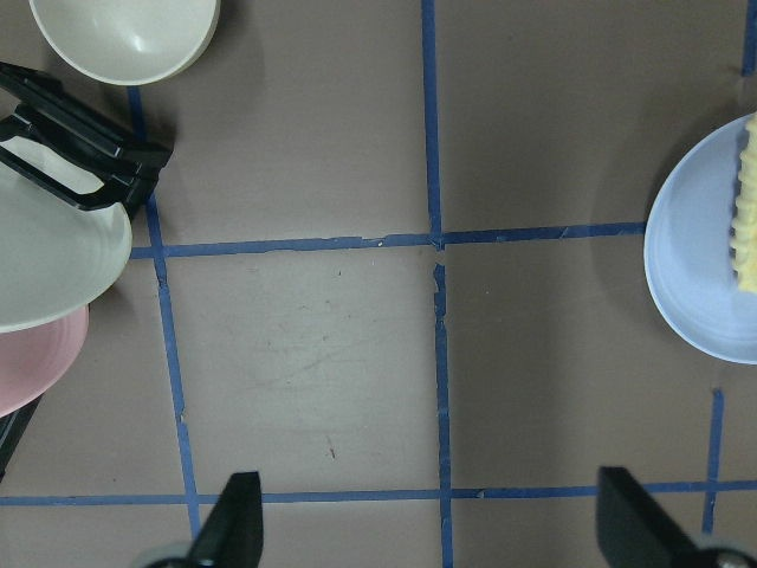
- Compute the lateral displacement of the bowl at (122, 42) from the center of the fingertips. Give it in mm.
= left 219
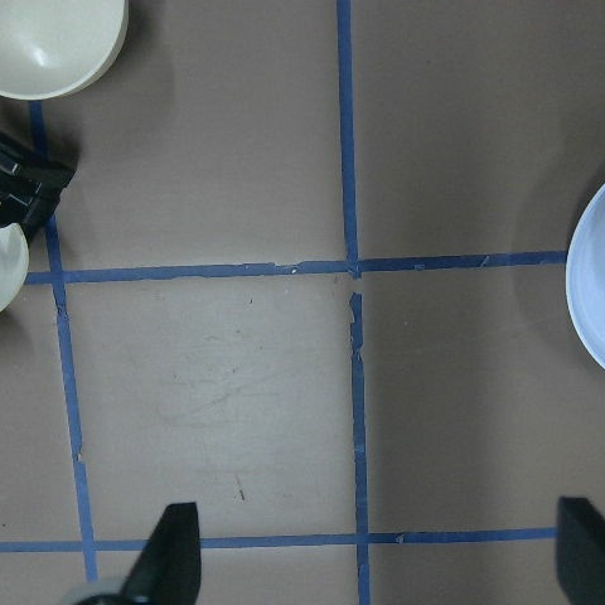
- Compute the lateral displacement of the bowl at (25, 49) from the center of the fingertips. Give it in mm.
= left 242
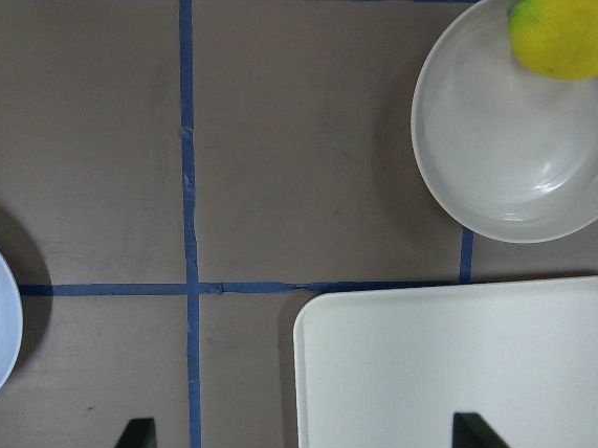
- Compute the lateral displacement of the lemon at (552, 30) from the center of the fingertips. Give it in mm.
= right 191
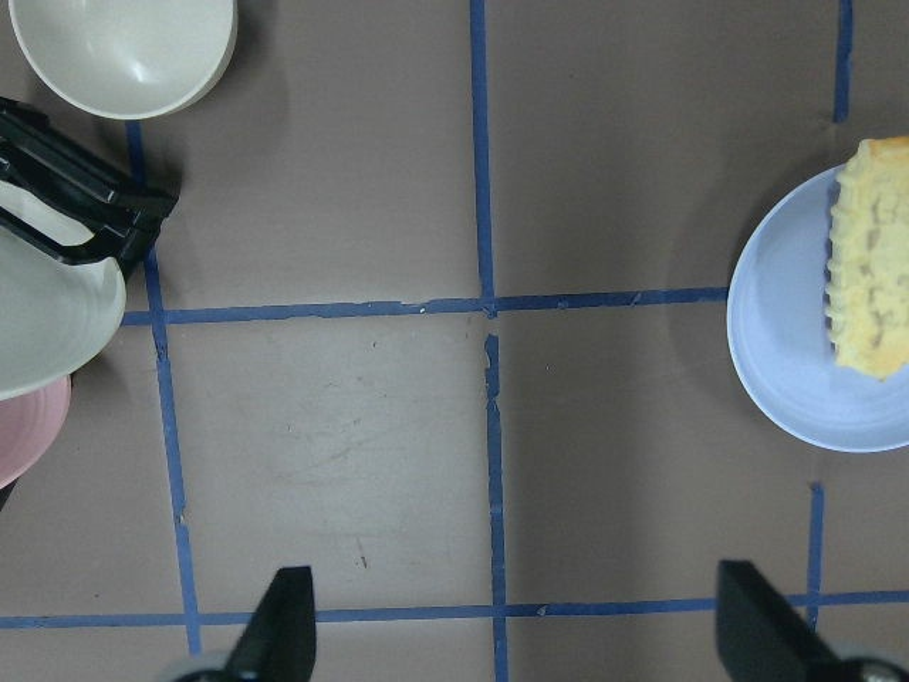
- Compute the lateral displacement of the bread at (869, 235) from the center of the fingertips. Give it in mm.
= right 253
